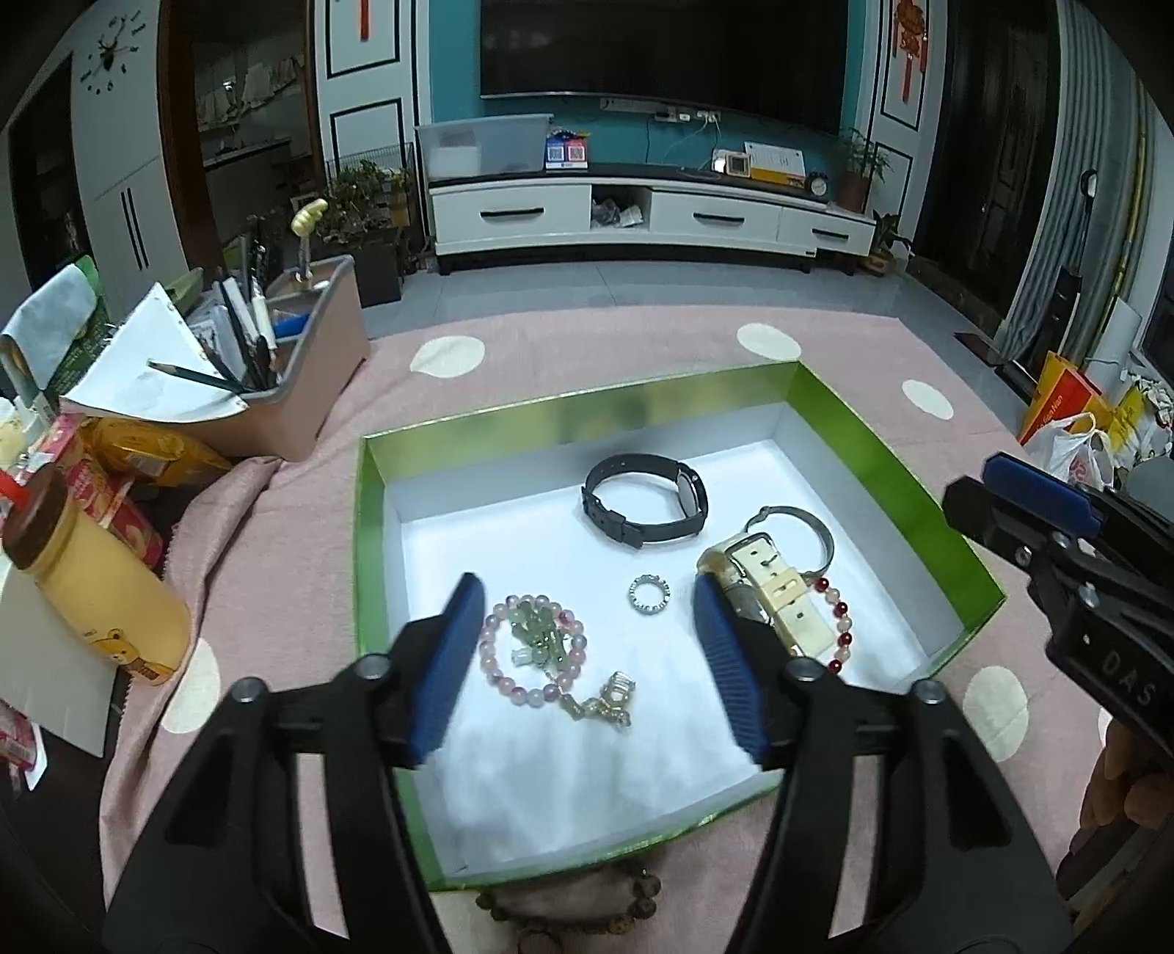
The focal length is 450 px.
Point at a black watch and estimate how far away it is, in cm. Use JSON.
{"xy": [695, 505], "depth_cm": 24.9}
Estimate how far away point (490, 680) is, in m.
0.196
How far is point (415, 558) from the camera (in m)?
0.242
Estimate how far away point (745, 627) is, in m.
0.090
